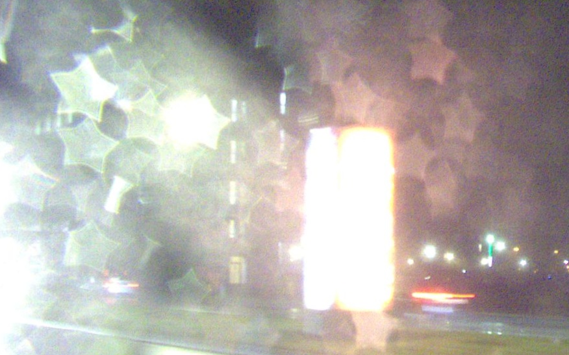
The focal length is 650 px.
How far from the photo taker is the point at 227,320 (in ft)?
56.3

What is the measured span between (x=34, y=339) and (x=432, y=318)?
10.2 meters

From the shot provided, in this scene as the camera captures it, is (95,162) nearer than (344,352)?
No

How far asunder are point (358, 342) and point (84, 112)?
68569mm

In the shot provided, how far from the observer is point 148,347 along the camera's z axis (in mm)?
13140

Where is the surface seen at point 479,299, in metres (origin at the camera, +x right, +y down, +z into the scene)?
(5.68, 3.45, 18.15)

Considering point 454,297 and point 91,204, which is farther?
point 91,204

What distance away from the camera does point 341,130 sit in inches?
491

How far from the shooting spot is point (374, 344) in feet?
38.2

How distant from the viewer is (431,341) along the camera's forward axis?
11.7 m

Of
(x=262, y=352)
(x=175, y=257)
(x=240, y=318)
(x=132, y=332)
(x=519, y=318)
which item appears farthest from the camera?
(x=175, y=257)

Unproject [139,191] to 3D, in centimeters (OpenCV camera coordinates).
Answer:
(-1313, 147, 6437)

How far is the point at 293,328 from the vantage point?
14.3m

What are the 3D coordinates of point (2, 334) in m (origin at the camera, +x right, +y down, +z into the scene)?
(-6.52, 3.65, 16.41)

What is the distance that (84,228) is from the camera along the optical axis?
73.0 m

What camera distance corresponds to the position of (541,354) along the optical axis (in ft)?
29.6

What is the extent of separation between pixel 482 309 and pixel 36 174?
75.8 metres

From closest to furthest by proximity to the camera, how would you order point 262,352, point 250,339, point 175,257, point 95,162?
point 262,352 < point 250,339 < point 175,257 < point 95,162

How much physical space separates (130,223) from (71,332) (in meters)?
49.4

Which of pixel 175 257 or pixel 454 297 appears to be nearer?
pixel 454 297

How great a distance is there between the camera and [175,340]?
12960mm

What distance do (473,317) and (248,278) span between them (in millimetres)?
53262

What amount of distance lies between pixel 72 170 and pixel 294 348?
69.9 meters
